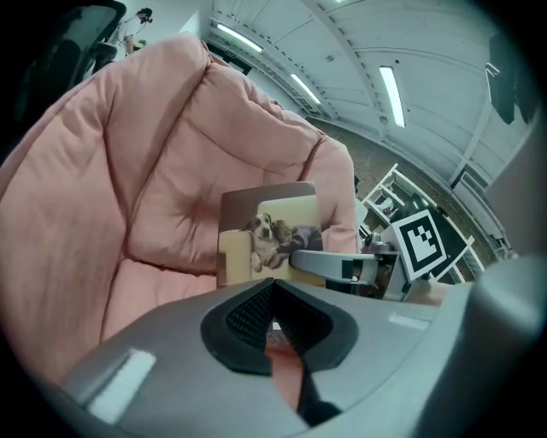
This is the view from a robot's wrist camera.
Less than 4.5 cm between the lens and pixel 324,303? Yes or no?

No

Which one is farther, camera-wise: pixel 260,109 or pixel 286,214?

Probably pixel 260,109.

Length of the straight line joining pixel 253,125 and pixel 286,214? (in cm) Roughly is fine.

Around 22 cm.

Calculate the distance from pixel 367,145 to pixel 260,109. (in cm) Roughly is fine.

Around 441 cm, point to point.

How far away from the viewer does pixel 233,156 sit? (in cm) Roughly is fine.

28 cm.

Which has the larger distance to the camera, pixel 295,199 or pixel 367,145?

I think pixel 367,145.

